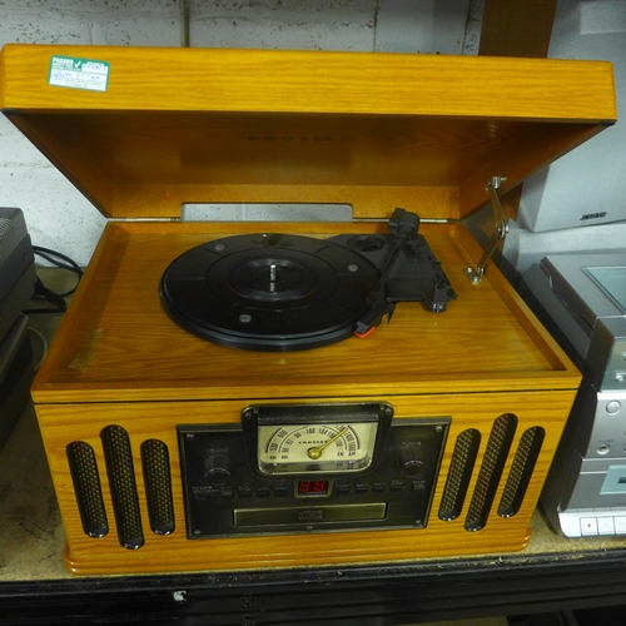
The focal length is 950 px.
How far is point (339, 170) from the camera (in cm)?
90.9
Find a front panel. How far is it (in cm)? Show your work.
Position in the image: (296, 505)
Edges: (59, 490), (547, 467)
Apparent size = √((547 - 59)² + (490 - 467)²) = 489 px
Real size ≈ 39.2 cm
Distance from the camera = focal length · real size / apparent size = 950 · 39.2 / 489 = 76.2 cm
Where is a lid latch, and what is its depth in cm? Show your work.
Position in the image: (496, 230)
Edges: (477, 283), (503, 177)
Apparent size = √((503 - 477)² + (283 - 177)²) = 109 px
Real size ≈ 9.6 cm
Distance from the camera = focal length · real size / apparent size = 950 · 9.6 / 109 = 83.7 cm
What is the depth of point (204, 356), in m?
0.757
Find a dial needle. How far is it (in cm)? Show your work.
Position in the image: (326, 445)
Edges: (309, 457), (348, 427)
Apparent size = √((348 - 309)² + (457 - 427)²) = 49 px
Real size ≈ 3.8 cm
Distance from the camera = focal length · real size / apparent size = 950 · 3.8 / 49 = 73.7 cm
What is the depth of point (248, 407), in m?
0.714
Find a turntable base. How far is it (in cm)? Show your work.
Position in the image: (225, 381)
Edges: (34, 396), (571, 400)
Apparent size = √((571 - 34)² + (400 - 396)²) = 537 px
Real size ≈ 43.1 cm
Distance from the camera = focal length · real size / apparent size = 950 · 43.1 / 537 = 76.2 cm
